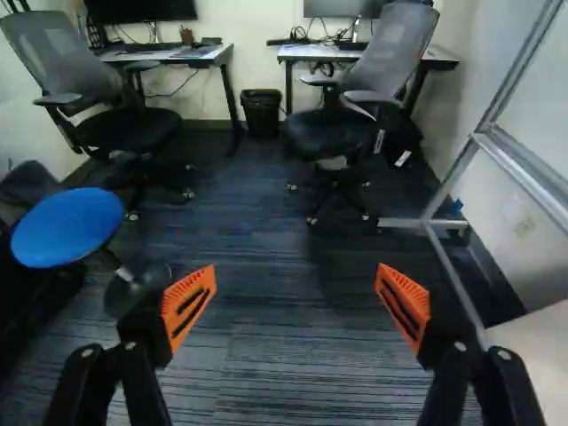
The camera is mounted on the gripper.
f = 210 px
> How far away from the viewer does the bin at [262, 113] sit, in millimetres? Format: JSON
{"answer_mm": 1957}
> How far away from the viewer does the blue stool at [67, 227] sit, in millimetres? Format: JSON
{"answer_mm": 658}
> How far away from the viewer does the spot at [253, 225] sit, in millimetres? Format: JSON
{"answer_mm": 1391}
